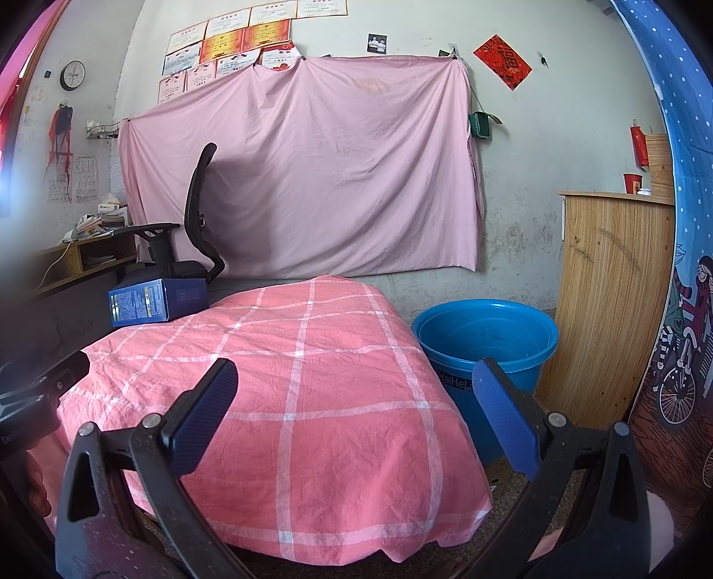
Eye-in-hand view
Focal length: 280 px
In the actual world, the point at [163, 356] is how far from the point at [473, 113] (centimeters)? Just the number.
142.7
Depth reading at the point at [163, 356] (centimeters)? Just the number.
28.5
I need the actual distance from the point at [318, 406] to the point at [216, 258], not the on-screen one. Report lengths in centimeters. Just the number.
100.0
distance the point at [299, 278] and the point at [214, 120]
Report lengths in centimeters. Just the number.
92.8
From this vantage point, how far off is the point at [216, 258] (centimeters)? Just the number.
102.2
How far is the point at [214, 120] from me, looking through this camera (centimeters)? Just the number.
104.9
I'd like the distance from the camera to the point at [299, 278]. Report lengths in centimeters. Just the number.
130.2
